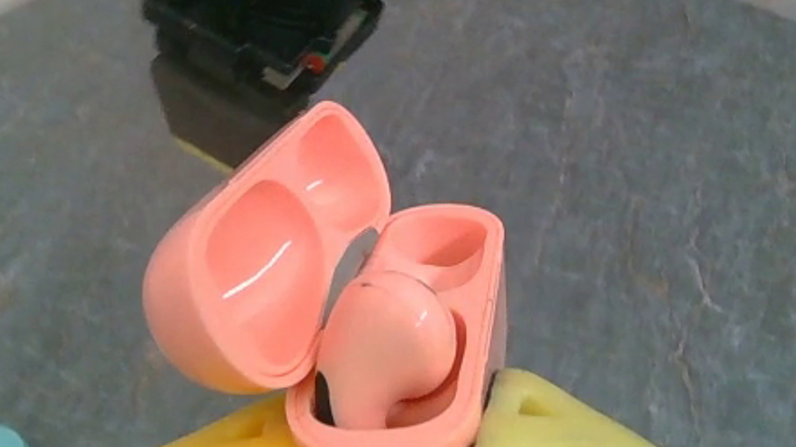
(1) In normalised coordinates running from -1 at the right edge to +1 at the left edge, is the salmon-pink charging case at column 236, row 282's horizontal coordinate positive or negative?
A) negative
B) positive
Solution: B
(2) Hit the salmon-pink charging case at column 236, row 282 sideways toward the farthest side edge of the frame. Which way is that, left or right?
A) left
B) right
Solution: B
